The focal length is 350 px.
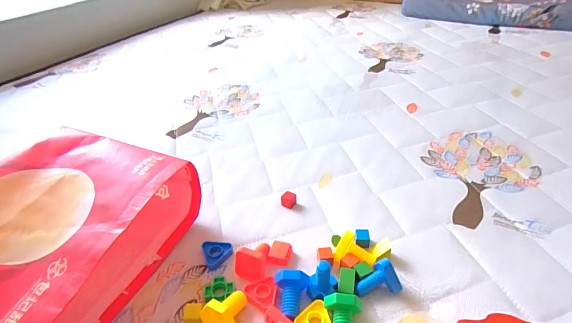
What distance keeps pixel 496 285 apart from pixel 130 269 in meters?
0.50

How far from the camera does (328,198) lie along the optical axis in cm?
61.0

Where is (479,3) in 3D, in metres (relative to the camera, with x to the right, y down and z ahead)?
(0.693, -0.567, 1.246)

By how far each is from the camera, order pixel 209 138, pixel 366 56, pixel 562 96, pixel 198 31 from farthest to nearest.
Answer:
pixel 198 31
pixel 366 56
pixel 562 96
pixel 209 138

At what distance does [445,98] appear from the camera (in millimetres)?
870

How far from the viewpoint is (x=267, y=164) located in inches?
27.22

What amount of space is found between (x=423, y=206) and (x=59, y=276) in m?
0.52

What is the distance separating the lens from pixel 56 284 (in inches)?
14.97

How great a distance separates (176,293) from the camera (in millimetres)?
466

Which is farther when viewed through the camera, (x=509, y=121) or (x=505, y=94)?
(x=505, y=94)

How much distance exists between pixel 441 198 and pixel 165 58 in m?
0.89

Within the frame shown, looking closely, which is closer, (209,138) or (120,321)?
(120,321)

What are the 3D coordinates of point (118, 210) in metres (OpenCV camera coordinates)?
(-0.210, 0.061, 0.436)

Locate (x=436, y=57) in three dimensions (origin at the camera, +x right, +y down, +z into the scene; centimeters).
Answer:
(45.8, -31.4, 105.6)

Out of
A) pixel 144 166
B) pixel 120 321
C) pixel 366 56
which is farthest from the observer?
pixel 366 56

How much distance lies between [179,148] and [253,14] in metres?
0.95

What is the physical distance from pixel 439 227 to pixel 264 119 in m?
0.45

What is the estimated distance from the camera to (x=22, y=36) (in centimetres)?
104.3

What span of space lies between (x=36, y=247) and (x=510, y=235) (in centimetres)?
64.6

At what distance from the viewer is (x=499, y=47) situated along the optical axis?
1.12m

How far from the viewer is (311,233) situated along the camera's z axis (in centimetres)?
54.8

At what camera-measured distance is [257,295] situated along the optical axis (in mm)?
454

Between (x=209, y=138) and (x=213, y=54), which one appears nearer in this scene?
(x=209, y=138)
